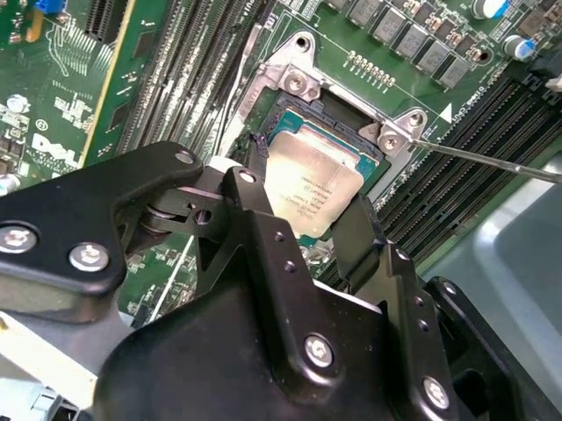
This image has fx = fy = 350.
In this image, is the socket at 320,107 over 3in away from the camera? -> Yes.
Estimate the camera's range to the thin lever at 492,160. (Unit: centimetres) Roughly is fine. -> 11cm, roughly.
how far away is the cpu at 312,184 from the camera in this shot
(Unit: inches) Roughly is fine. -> It's about 6in away.
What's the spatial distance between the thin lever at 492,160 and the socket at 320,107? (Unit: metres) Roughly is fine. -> About 0.07m apart.
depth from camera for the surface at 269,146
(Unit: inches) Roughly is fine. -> Looks like 6in.
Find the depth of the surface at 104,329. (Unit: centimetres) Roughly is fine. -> I'd say 6cm.
